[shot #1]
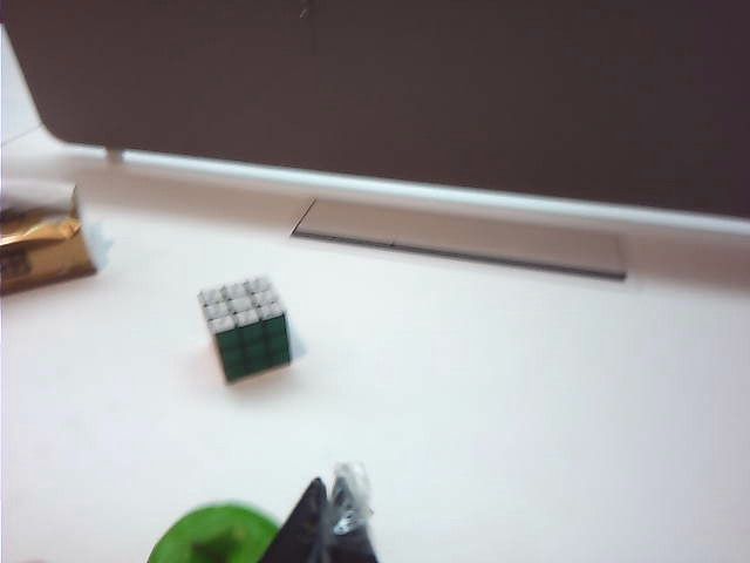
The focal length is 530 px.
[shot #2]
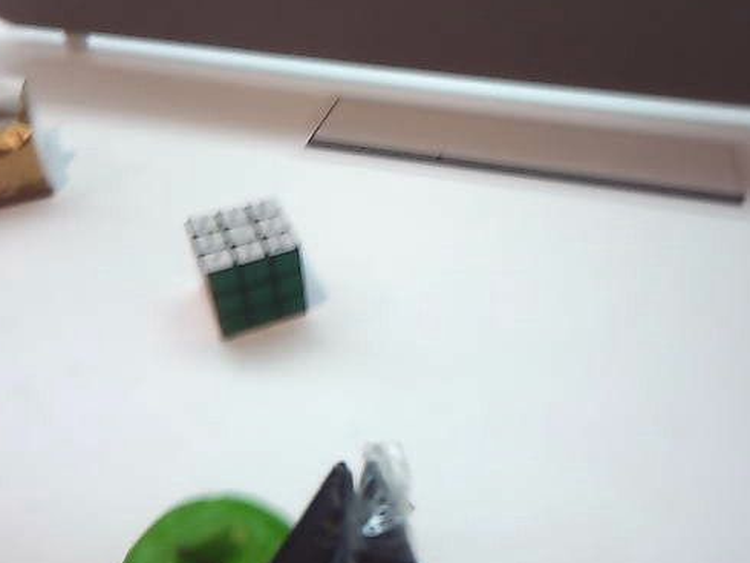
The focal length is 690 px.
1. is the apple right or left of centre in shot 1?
left
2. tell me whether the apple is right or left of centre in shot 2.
left
